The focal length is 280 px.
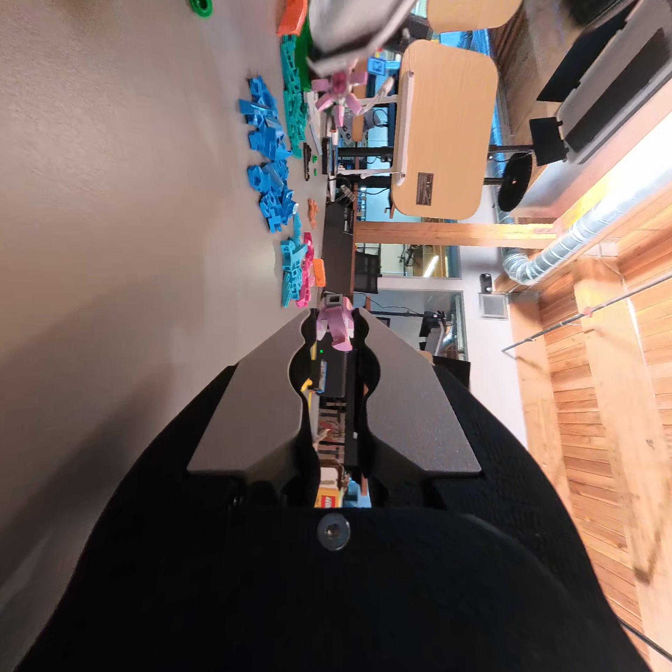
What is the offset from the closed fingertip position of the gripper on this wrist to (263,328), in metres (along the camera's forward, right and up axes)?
(0.062, -0.055, -0.008)

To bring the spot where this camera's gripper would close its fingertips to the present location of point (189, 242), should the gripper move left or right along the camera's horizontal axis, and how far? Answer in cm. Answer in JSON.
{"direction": "left", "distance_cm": 5.9}

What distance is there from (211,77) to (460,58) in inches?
29.94

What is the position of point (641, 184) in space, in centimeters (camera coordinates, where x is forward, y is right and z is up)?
(186.5, 202.2, 99.9)

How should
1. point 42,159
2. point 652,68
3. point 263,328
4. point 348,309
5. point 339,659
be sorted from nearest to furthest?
point 339,659, point 42,159, point 348,309, point 263,328, point 652,68

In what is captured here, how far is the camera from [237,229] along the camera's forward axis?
0.528 ft

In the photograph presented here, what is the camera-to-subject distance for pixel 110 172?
76 millimetres

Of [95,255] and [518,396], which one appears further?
[518,396]

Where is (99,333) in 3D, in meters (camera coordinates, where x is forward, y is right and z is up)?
(0.075, -0.063, 0.001)

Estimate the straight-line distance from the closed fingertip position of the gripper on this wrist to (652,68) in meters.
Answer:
0.95

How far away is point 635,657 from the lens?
4.0 cm

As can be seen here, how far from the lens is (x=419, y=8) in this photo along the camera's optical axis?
1102 millimetres

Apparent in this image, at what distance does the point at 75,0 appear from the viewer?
0.07m

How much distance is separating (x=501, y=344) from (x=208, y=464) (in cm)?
457.0

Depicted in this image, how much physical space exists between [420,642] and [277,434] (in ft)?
0.15

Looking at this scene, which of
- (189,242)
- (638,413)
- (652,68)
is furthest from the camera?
(638,413)

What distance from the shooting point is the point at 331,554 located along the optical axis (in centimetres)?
4.8

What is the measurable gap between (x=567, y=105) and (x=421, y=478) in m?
1.18

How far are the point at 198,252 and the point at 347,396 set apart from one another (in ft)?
5.68

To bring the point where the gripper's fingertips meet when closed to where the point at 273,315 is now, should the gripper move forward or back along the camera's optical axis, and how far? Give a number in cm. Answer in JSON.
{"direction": "forward", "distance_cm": 8.7}

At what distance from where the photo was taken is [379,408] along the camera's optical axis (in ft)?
0.26

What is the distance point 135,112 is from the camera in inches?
3.29

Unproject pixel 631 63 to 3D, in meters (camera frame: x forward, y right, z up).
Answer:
(0.620, 0.650, 0.600)

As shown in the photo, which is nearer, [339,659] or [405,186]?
[339,659]

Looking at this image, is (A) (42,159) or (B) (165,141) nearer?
(A) (42,159)

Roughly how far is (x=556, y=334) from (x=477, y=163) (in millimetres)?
3978

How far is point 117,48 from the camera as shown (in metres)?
0.08
